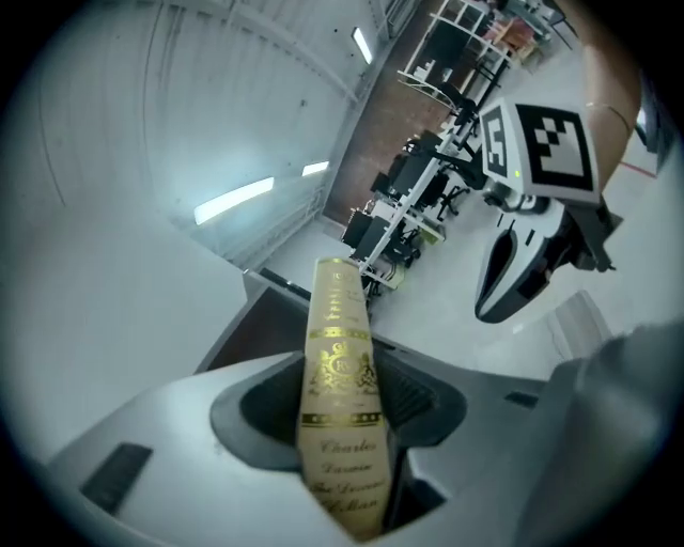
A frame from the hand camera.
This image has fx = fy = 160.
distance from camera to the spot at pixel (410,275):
2.7 m
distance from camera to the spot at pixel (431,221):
2.4 m
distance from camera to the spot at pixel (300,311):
0.3 m
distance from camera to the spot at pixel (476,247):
1.4 m
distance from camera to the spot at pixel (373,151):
3.8 m
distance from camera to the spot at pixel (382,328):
2.7 m
